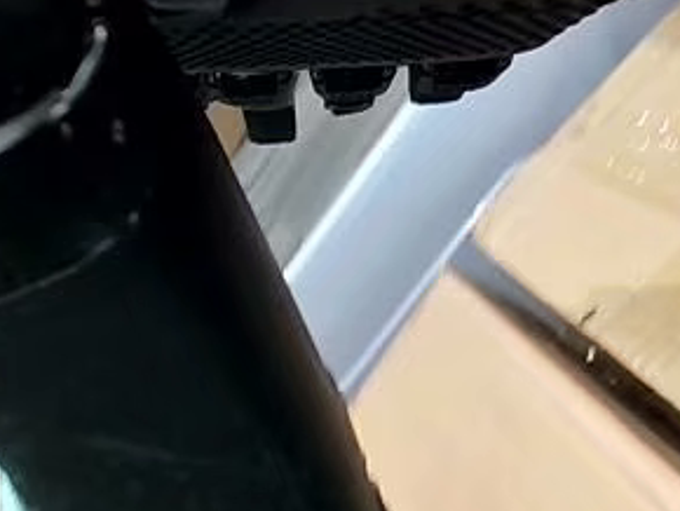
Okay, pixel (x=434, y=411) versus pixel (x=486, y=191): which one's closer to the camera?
Pixel (x=434, y=411).
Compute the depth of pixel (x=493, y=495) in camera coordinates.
36.7 cm.
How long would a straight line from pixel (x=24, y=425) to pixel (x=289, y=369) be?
2.8 cm.
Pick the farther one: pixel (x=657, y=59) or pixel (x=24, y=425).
Pixel (x=657, y=59).
